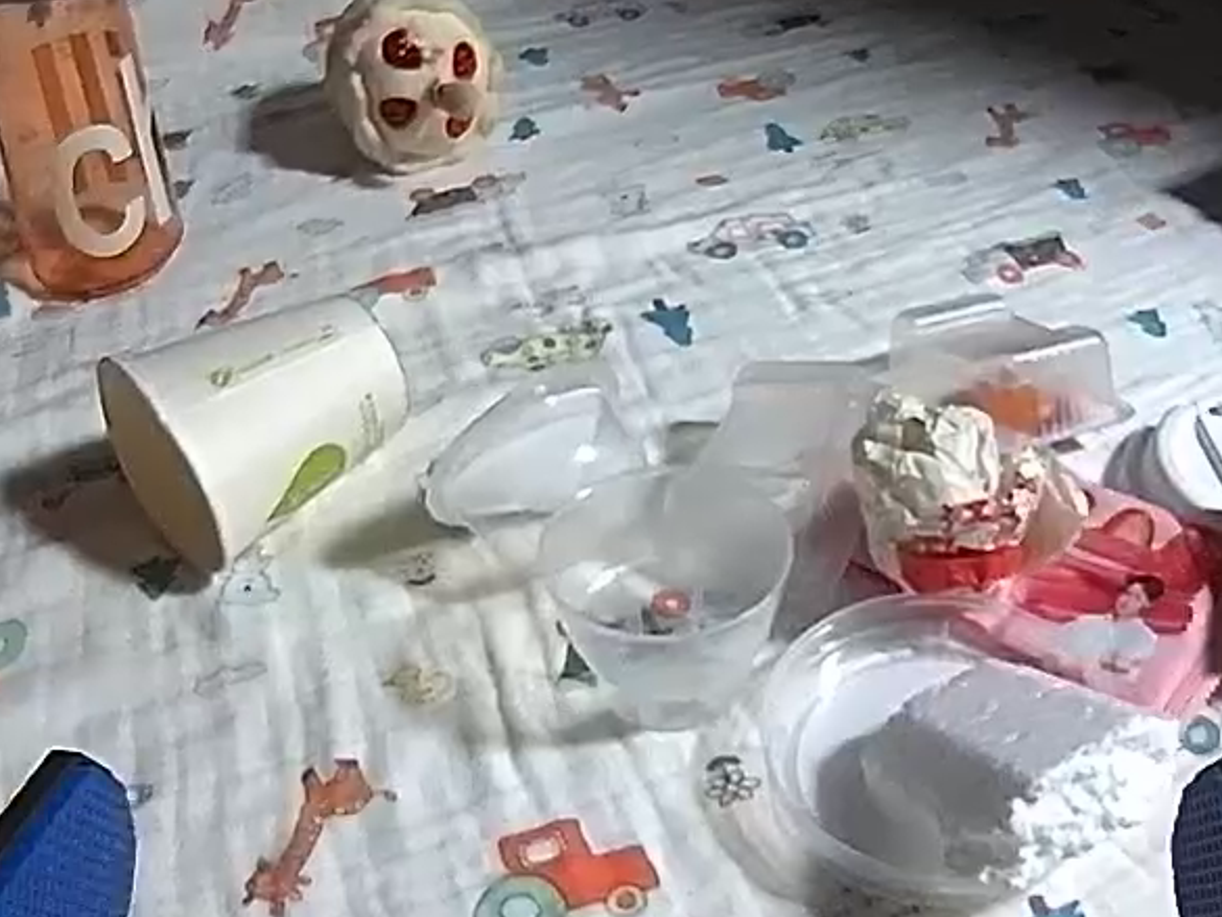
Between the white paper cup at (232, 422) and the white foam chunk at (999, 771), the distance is 23.7 centimeters.
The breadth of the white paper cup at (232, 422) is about 6.1 centimeters.
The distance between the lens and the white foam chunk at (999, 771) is 26.7 centimeters.
